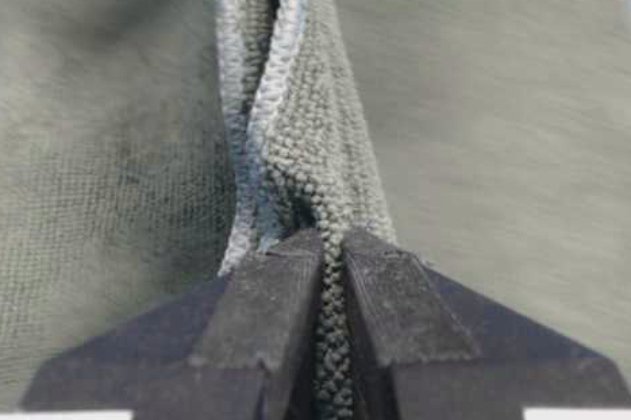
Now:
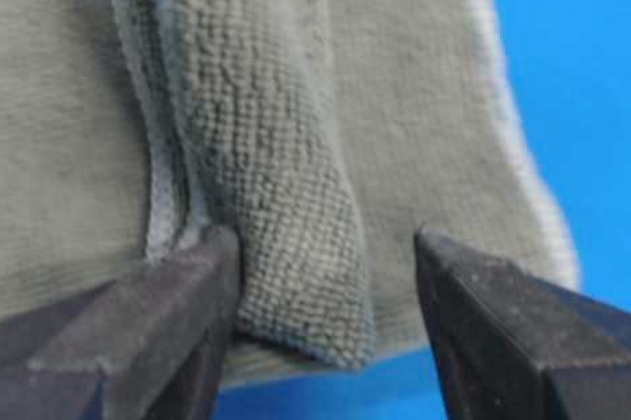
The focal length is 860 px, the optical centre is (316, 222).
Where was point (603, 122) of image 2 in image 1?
out of view
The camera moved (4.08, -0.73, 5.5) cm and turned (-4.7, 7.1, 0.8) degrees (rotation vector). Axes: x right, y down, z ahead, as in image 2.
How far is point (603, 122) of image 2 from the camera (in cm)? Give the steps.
Match in image 1: out of view, so can't triangulate
Estimated depth ≈ 18.9 cm
